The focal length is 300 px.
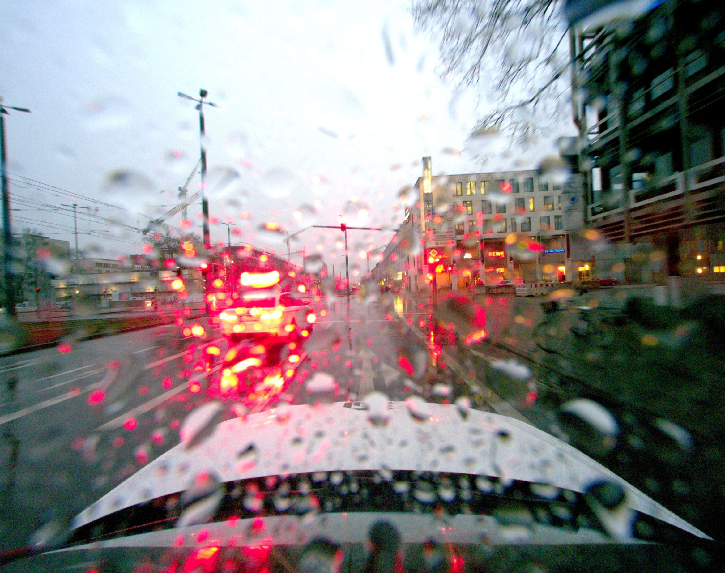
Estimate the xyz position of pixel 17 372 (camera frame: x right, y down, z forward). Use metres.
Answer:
(-7.13, 1.75, 6.20)

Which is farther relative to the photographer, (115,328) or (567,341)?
(115,328)

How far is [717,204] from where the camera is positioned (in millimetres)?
11383

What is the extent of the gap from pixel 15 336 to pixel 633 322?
2003cm

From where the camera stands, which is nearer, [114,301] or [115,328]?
[115,328]

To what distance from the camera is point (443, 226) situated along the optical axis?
2020cm

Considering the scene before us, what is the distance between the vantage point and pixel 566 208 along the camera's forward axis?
645 inches

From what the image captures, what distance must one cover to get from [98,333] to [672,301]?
18.9m

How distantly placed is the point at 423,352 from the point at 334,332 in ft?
99.6

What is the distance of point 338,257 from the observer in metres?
49.7

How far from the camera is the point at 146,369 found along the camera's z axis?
6186 millimetres

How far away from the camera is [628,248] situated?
55817 millimetres

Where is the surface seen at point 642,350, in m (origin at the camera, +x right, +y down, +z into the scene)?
(5.61, 1.26, 5.99)

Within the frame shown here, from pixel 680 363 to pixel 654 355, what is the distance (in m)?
0.50

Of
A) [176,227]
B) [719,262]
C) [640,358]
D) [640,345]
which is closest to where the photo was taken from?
[640,358]

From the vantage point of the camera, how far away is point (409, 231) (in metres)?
20.5

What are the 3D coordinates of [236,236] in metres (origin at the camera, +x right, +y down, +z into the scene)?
(-8.75, -3.40, 20.78)

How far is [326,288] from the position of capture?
163 feet

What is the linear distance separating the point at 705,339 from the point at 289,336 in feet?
31.1

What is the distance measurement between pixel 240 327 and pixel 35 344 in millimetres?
6384

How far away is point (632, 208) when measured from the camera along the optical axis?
1383 centimetres

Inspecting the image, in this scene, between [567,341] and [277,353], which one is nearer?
[567,341]

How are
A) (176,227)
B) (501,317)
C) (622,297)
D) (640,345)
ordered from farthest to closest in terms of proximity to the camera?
(176,227) > (622,297) > (501,317) > (640,345)
